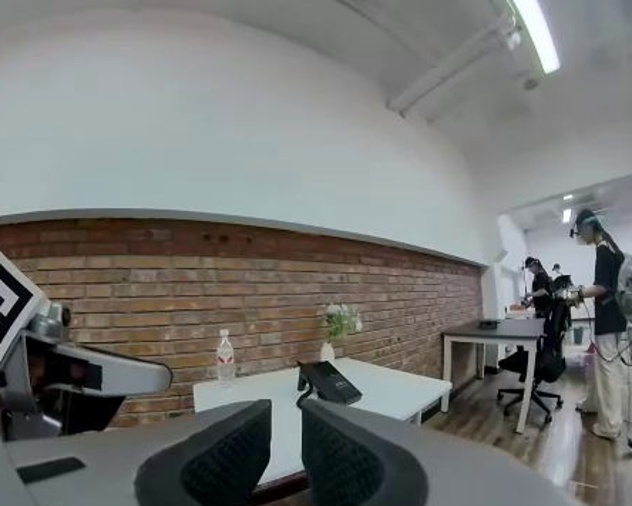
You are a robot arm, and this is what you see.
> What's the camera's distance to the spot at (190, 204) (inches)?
29.6 in.
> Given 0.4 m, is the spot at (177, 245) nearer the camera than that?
No.
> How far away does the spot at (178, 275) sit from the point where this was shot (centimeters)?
78.4 cm.
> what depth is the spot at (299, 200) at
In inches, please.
41.0 in.
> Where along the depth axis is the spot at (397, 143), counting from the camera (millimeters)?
1771 mm.
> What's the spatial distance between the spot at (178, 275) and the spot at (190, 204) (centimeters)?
30.1 cm.
